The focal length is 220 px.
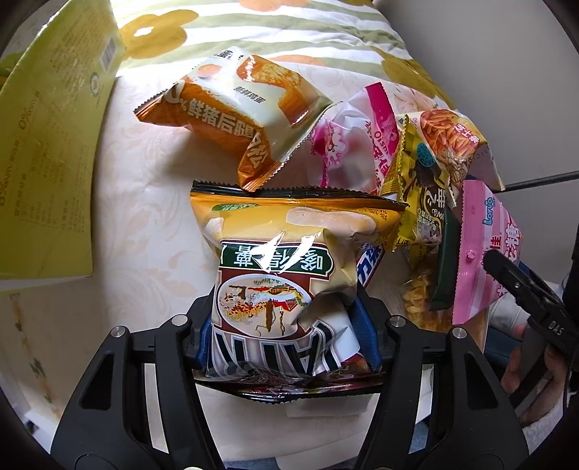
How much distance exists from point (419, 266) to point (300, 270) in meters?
0.161

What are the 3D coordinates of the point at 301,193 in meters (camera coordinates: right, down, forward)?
(0.005, -0.013, 0.100)

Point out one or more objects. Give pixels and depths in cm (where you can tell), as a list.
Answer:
- yellow chip bag [290,260]: 7.5 cm
- green box [47,174]

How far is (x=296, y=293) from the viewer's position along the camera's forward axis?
0.071 metres

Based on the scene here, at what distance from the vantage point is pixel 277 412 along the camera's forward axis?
0.458 feet

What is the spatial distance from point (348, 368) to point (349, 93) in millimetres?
240

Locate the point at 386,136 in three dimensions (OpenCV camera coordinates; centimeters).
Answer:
(7.5, -6.6, 15.1)

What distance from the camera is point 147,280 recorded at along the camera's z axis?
5.45 inches

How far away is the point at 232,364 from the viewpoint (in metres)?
0.064

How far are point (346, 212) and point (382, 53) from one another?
0.655 metres

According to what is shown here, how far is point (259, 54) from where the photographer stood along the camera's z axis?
1.327 feet

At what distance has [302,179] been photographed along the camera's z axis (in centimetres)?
17.8

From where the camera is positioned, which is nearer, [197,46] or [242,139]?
[242,139]

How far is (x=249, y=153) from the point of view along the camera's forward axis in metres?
0.127

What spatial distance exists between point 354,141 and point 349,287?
0.363 ft

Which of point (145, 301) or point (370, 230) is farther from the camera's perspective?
point (145, 301)

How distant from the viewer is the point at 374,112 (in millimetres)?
155
